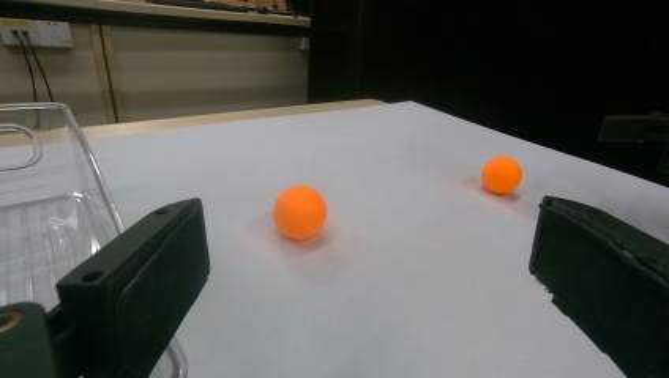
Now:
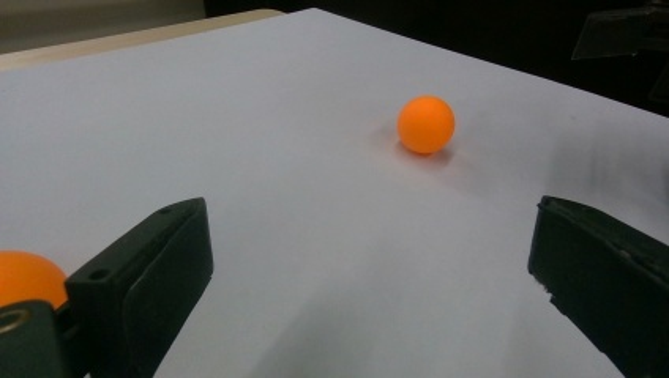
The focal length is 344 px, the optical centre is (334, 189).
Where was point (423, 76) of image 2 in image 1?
[497, 152]
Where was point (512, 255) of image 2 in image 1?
hidden
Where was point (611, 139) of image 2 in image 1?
[647, 206]
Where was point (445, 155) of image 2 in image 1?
[514, 197]
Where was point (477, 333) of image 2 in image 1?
[533, 277]
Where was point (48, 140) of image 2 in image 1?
[274, 158]
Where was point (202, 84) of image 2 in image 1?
[348, 140]
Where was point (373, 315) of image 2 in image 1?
[470, 258]
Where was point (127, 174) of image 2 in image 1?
[321, 178]
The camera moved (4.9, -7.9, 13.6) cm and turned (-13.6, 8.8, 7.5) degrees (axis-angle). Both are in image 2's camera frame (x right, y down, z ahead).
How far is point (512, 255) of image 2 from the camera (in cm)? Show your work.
Match in image 1: hidden, so can't triangulate
Estimated depth ≈ 18.7 cm
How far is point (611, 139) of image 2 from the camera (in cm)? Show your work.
Match in image 1: (647, 206)
Lens distortion: small
Corrected for the turn = (647, 206) rotated by (13.6, -8.8, -7.5) degrees = (563, 92)
Disparity in x = 563 - 611 = -48 px
Pixels from centre = 563 - 334 = 229 px
Depth = (focal length * move right - pixels from centre * move ahead) / disparity = (344 * 4.9 - 229 * 13.6) / (-48) = (1685.6 - 3114.4) / (-48) = -1428.8 / (-48) = 29.8 cm
